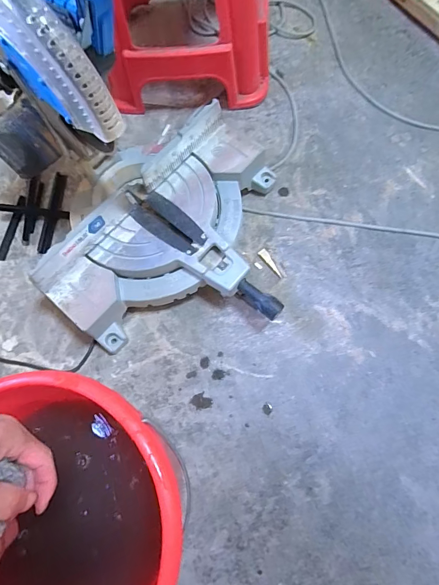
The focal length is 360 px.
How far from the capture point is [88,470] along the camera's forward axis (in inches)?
18.36

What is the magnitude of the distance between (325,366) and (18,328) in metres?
0.614

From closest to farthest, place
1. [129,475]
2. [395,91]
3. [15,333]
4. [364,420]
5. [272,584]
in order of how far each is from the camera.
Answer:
1. [129,475]
2. [272,584]
3. [364,420]
4. [15,333]
5. [395,91]

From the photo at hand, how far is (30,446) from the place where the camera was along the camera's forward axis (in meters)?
0.317

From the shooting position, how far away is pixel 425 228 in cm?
76.7

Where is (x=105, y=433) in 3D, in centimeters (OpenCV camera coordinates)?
(-14.8, 18.4, 46.8)

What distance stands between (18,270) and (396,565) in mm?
884

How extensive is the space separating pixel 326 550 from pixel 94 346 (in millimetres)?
530

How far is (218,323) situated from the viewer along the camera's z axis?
70.9cm

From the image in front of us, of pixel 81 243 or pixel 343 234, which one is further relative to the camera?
pixel 343 234

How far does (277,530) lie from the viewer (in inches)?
23.11

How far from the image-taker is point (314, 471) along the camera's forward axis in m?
0.615

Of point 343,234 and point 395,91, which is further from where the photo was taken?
point 395,91

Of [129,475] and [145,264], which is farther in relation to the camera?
[145,264]

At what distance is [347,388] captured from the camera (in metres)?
0.662

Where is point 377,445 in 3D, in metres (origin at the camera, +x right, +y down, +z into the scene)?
(0.273, 0.265, 0.623)

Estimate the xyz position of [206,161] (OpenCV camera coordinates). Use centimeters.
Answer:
(-2.7, -27.4, 75.2)

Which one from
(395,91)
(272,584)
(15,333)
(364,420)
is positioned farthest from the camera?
(395,91)

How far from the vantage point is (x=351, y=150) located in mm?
841

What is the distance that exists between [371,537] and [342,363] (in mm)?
278

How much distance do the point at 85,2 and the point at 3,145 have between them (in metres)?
0.313

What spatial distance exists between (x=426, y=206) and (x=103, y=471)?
80.1cm

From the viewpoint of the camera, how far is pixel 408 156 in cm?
82.9
